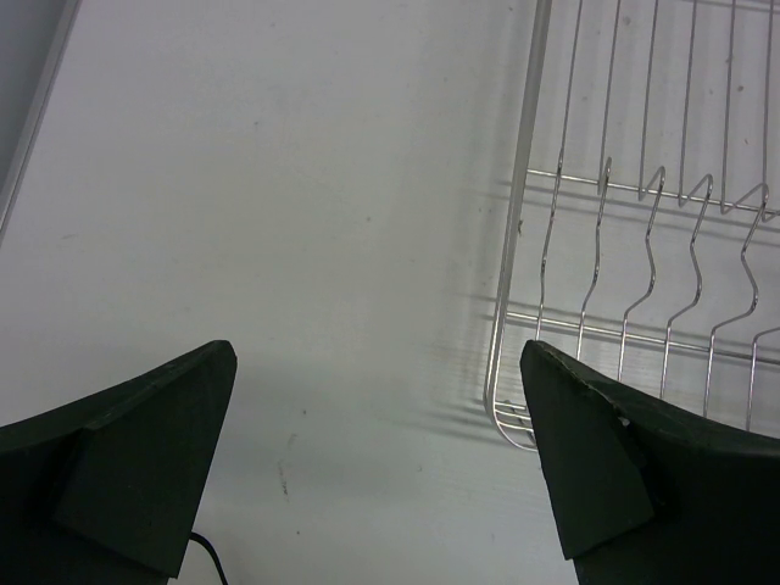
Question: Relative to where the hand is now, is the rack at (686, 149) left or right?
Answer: right

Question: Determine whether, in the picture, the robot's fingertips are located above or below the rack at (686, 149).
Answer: below

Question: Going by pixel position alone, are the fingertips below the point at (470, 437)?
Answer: no

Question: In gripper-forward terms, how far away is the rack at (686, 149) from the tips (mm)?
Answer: 247 millimetres

